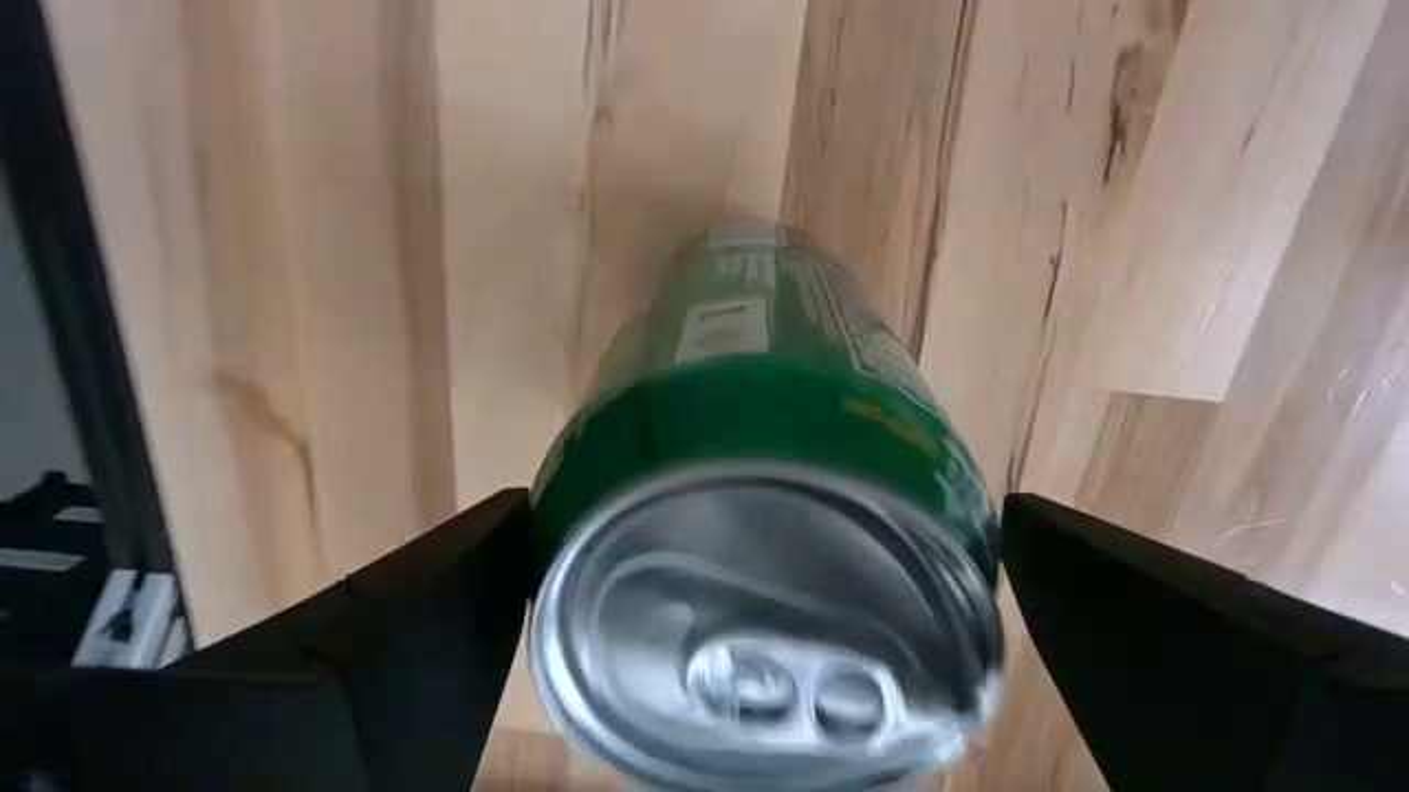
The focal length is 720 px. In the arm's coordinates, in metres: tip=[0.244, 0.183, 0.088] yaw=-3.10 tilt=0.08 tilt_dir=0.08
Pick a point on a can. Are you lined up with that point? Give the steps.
Can: pixel (765, 636)
Going straight down, the gripper lands at: (787, 517)
Gap right in the image ~ -0.003 m
Gap up in the image ~ 0.001 m
Image right, in the arm's axes = (cos(yaw), sin(yaw)) = (cos(-3.10), sin(-3.10)) = (-0.999, -0.042)
Image up, in the arm's axes = (-sin(yaw), cos(yaw)) = (0.042, -0.999)
Move = gap right * image right + gap up * image up = -0.003 * (-0.999, -0.042) + 0.001 * (0.042, -0.999) = (0.003, -0.001) m
Target = tip + move = (0.244, 0.183) + (0.003, -0.001) = (0.247, 0.182) m
Distance to move = sqrt(0.003**2 + (-0.001)**2) = 0.003 m
Lined up (within 0.02 m)? 0.003 < 0.02, so yes
